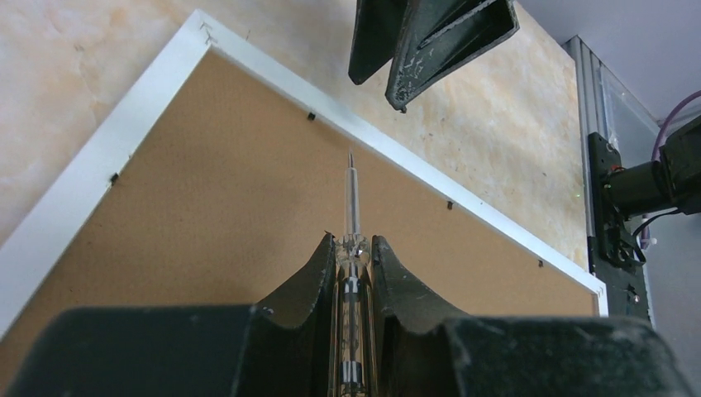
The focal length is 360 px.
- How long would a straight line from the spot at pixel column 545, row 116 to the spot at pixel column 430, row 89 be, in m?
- 0.213 m
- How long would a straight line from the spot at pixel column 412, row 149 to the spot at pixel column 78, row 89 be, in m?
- 0.233 m
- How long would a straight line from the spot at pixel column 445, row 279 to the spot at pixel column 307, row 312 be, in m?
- 0.202 m
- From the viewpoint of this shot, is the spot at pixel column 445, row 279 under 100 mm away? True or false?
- false
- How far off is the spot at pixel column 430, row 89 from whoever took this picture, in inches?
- 13.8 in
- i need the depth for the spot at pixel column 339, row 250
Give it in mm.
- 130 mm
